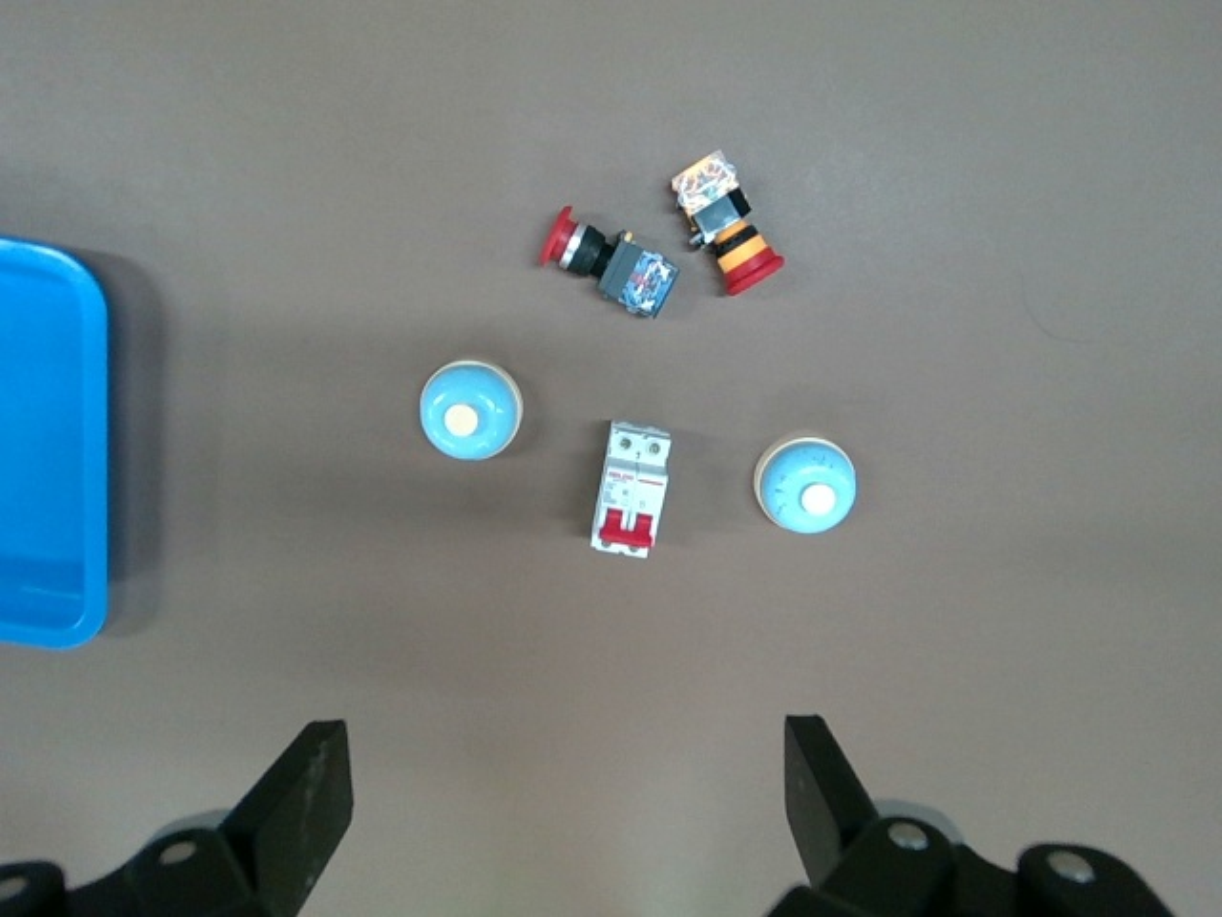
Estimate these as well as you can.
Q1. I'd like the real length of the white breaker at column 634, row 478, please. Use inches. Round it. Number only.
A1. 3

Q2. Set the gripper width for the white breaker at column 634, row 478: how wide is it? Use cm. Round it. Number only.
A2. 4

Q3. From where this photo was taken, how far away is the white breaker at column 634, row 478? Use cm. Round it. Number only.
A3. 43

